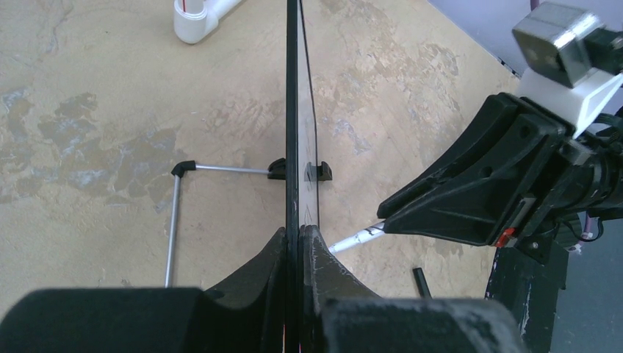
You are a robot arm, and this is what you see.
- Range to the board at (292, 110), in cm? Roughly is fine. Don't use digits.
- Fifteen centimetres.
- how far between point (548, 207) and the board at (292, 110)
Give it in cm. Roughly is fine. Don't use digits.
- Eighteen centimetres.
- Say the depth of point (563, 222). Give it in cm. Roughly is fine. Don't use digits.
- Forty-nine centimetres.
- I'd like the distance from the camera to point (548, 207). Give it in cm. Roughly is fine. Don't use digits.
- Twenty-one centimetres.
- How much more depth does point (400, 119) have than point (275, 147), in cm? Roughly is fine. Don't use digits.
- Eight centimetres.
